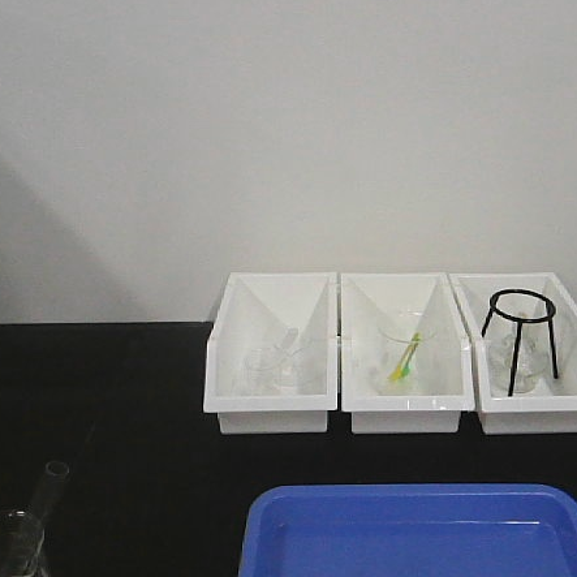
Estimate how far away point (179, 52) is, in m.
0.857
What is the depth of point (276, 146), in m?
0.908
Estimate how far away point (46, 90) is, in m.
0.873
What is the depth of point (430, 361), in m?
0.885
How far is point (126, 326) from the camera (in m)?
1.013
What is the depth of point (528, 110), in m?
0.898
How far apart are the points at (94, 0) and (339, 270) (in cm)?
49.6
